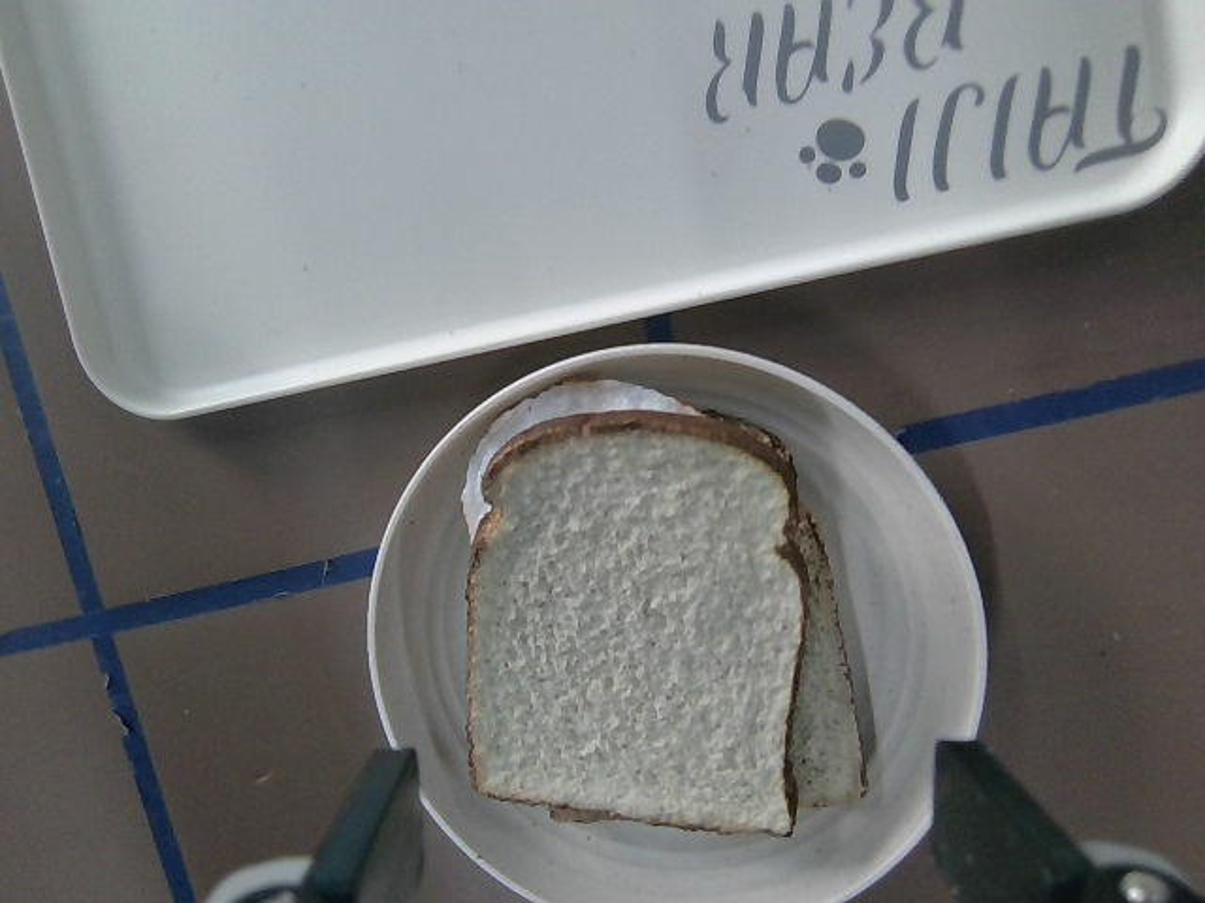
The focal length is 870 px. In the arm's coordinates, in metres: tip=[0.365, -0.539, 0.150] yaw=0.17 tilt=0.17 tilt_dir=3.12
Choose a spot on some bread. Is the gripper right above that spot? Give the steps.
Bread: pixel (637, 582)
Going straight down, the gripper lands at: (704, 625)
Error right in the picture ≈ -0.020 m
Error up in the picture ≈ 0.014 m
Picture right, in the arm's axes = (cos(yaw), sin(yaw)) = (cos(0.17), sin(0.17)) = (0.986, 0.169)
Picture up, in the arm's axes = (-sin(yaw), cos(yaw)) = (-0.169, 0.986)
Move = error right × picture right + error up × picture up = -0.020 × (0.986, 0.169) + 0.014 × (-0.169, 0.986) = (-0.022, 0.010) m
New position = tip + move = (0.365, -0.539) + (-0.022, 0.010) = (0.343, -0.529) m
Length of the move = √((-0.022)² + 0.010²) = 0.024 m
Lined up (within 0.02 m)? 0.024 ≥ 0.02, so no
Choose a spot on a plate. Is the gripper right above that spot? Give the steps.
Plate: pixel (900, 563)
Going straight down, the gripper lands at: (704, 625)
Error right in the picture ≈ 0.060 m
Error up in the picture ≈ 0.014 m
Picture right, in the arm's axes = (cos(yaw), sin(yaw)) = (cos(0.17), sin(0.17)) = (0.986, 0.169)
Picture up, in the arm's axes = (-sin(yaw), cos(yaw)) = (-0.169, 0.986)
Move = error right × picture right + error up × picture up = 0.060 × (0.986, 0.169) + 0.014 × (-0.169, 0.986) = (0.057, 0.024) m
New position = tip + move = (0.365, -0.539) + (0.057, 0.024) = (0.422, -0.515) m
Length of the move = √(0.057² + 0.024²) = 0.062 m
Lined up (within 0.02 m)? 0.062 ≥ 0.02, so no
